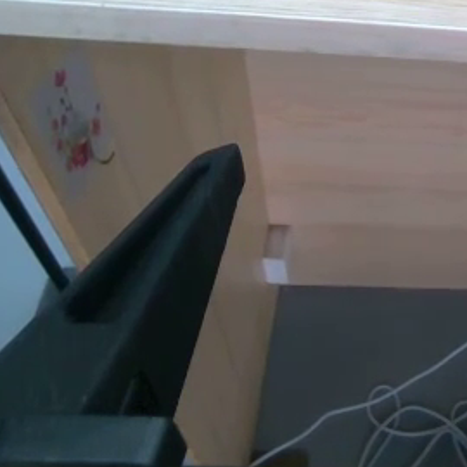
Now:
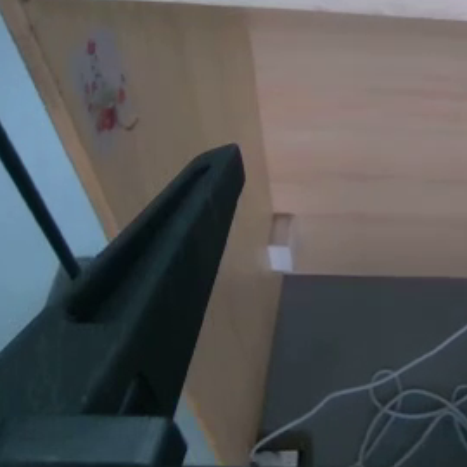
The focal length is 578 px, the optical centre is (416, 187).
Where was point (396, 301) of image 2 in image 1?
[395, 314]
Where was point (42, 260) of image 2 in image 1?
[32, 270]
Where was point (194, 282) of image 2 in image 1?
on the gripper
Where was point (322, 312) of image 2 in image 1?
[319, 325]
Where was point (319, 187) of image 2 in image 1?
[315, 199]
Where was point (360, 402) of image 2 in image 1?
[357, 420]
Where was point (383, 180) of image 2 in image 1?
[381, 193]
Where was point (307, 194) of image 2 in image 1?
[302, 206]
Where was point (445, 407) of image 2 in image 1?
[444, 425]
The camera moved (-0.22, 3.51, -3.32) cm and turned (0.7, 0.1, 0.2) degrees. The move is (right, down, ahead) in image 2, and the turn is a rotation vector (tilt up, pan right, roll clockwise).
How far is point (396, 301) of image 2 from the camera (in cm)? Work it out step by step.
Match in image 1: (395, 314)
Lens distortion: small
Without the rotation = (395, 314) rotated by (-0.7, -0.1, -0.2) degrees = (394, 322)
Disparity in y = 322 − 301 = 21 px
Pixels from centre = 322 − 187 = 135 px
Depth = (focal length × move down − pixels from centre × move ahead) ÷ disparity = (578 × 3.51 − 135 × (-3.32)) ÷ 21 = (2028.78 − (-448.2)) ÷ 21 = 2476.98 ÷ 21 = 118.0 cm
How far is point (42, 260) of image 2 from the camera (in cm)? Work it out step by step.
Match in image 1: (32, 270)
Lens distortion: small
Without the rotation = (32, 270) rotated by (-0.7, -0.1, -0.2) degrees = (30, 279)
Disparity in y = 279 − 260 = 19 px
Pixels from centre = 279 − 187 = 92 px
Depth = (focal length × move down − pixels from centre × move ahead) ÷ disparity = (578 × 3.51 − 92 × (-3.32)) ÷ 19 = (2028.78 − (-305.44)) ÷ 19 = 2334.22 ÷ 19 = 122.9 cm
